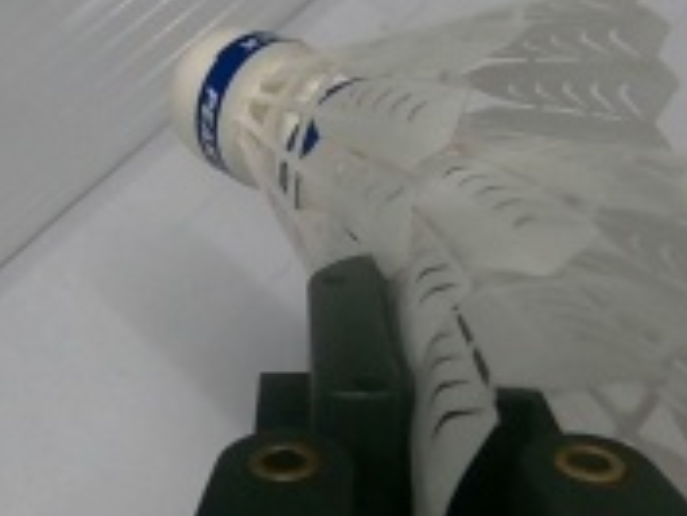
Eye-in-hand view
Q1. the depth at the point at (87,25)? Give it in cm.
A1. 26.2cm from the camera.

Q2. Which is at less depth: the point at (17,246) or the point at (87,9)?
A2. The point at (17,246) is closer.

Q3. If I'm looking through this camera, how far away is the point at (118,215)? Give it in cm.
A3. Roughly 21.9cm from the viewpoint.

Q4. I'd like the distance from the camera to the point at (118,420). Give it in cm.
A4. 18.6cm.

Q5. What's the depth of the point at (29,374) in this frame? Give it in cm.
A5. The point at (29,374) sits about 19.7cm away.

